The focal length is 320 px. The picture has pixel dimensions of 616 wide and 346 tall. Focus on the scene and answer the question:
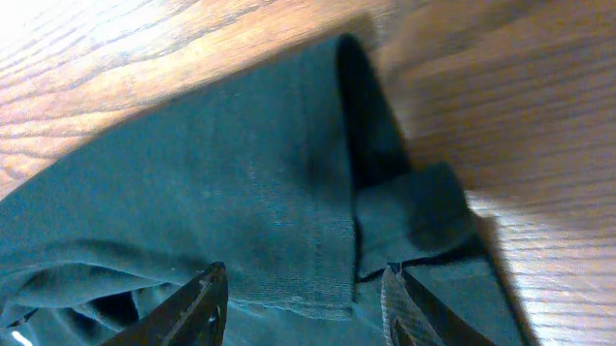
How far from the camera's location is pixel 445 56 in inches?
4.44

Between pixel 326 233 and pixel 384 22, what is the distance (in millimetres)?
83

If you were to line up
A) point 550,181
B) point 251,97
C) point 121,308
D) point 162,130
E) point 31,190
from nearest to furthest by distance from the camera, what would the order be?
point 550,181 < point 251,97 < point 162,130 < point 121,308 < point 31,190

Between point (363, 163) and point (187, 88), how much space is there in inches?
4.15

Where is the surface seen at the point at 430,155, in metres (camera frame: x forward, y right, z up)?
(0.123, 0.047, 0.007)

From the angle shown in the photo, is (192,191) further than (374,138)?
Yes

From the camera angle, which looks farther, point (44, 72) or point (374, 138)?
point (44, 72)

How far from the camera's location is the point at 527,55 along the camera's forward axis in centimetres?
10.3

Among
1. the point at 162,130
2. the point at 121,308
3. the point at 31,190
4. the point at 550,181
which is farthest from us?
the point at 31,190

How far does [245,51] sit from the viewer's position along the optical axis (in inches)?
5.82

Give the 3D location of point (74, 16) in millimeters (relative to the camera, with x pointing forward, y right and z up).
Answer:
(195, -147, 98)

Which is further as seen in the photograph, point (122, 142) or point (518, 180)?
point (122, 142)

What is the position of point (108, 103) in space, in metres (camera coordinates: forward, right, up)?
(0.198, -0.127, 0.045)

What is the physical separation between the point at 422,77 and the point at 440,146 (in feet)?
0.089

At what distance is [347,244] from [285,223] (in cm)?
2.7

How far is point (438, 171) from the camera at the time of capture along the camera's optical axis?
10.9 centimetres

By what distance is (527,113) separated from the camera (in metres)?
0.106

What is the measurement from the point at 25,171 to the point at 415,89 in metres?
0.316

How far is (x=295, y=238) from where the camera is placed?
12.8cm

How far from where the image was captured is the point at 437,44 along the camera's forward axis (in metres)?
0.113

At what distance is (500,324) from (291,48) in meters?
0.138

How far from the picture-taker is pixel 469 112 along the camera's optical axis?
114mm

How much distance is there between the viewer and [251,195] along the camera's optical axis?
135 mm
